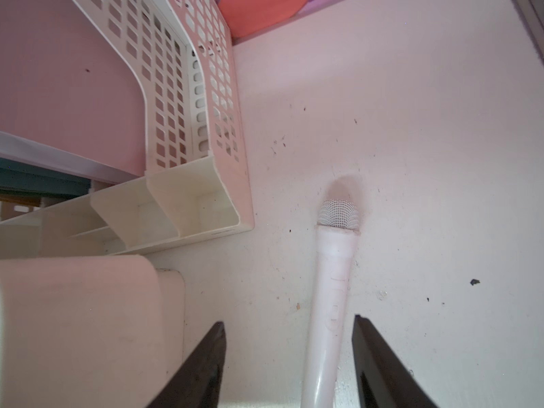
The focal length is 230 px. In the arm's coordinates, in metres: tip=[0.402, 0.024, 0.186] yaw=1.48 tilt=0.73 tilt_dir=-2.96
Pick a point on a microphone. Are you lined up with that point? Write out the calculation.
Microphone: pixel (332, 282)
Going straight down, the gripper lands at: (324, 292)
Gap right in the image ≈ 0.008 m
Gap up in the image ≈ 0.009 m
Image right, in the arm's axes = (cos(yaw), sin(yaw)) = (cos(1.48), sin(1.48)) = (0.091, 0.996)
Image up, in the arm's axes = (-sin(yaw), cos(yaw)) = (-0.996, 0.091)
Move = gap right * image right + gap up * image up = 0.008 * (0.091, 0.996) + 0.009 * (-0.996, 0.091) = (-0.008, 0.009) m
Goal = tip + move = (0.402, 0.024) + (-0.008, 0.009) = (0.394, 0.033) m
Length of the move = sqrt((-0.008)^2 + 0.009^2) = 0.012 m
Lined up (within 0.02 m)? 0.012 < 0.02, so yes
